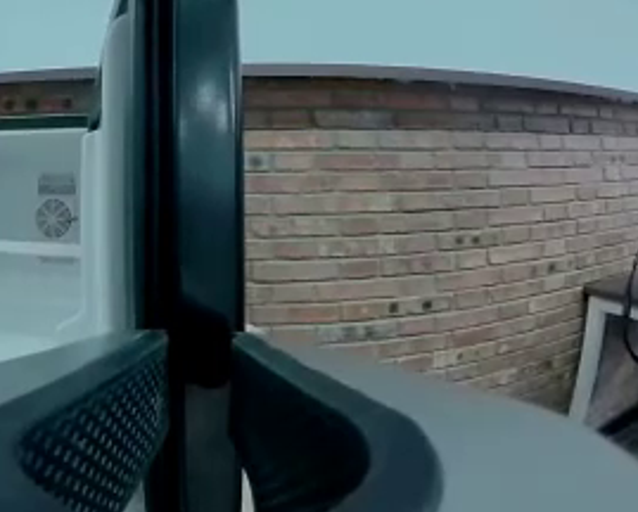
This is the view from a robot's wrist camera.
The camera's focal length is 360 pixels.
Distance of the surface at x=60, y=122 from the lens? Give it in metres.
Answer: 0.390m
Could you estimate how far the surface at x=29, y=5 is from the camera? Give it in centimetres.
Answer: 56.8cm
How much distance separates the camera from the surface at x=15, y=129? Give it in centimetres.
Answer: 37.1cm
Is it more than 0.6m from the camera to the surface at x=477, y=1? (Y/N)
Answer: Y
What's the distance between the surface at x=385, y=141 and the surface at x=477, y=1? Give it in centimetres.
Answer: 52.7cm
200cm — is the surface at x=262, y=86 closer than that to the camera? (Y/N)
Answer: Y
